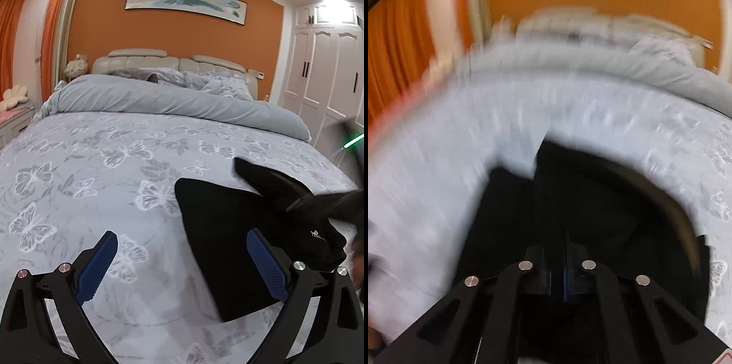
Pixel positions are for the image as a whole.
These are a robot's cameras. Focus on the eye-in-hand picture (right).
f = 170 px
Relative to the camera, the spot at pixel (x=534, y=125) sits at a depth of 16 inches.
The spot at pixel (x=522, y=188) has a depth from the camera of 10 inches.
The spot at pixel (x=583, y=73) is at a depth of 26 inches.
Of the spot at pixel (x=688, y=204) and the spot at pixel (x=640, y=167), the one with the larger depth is the spot at pixel (x=640, y=167).
